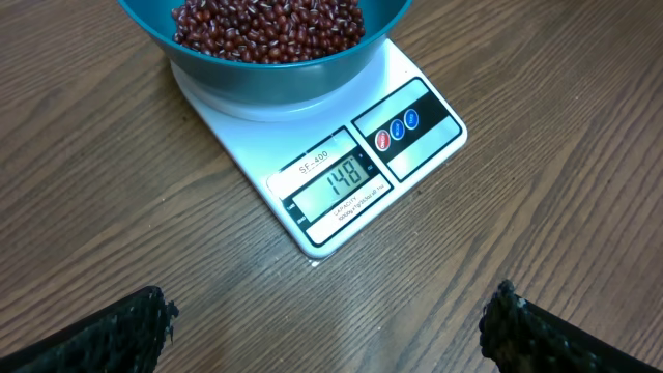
**Question:** Is it more than 39 cm from the camera to the point at <378, 146>? Answer yes or no.
**Answer:** no

**Question:** Is it more than 63 cm from the camera to the point at <476, 130>? Answer yes or no.
**Answer:** no

**Question:** Is it more than 10 cm from the camera to the point at <229, 332>? Answer yes or no.
**Answer:** yes

**Question:** Is it more than 10 cm from the camera to the point at <44, 133>? Answer yes or no.
**Answer:** yes

**Question:** Is it more than 30 cm from the camera to the point at <165, 244>? Answer yes or no.
**Answer:** no

**Question:** Is it more than 33 cm from the camera to the point at <368, 176>? Answer yes or no.
**Answer:** no

**Question:** Give the depth of the point at <96, 124> relative to the camera.
**Answer:** 24.1 cm

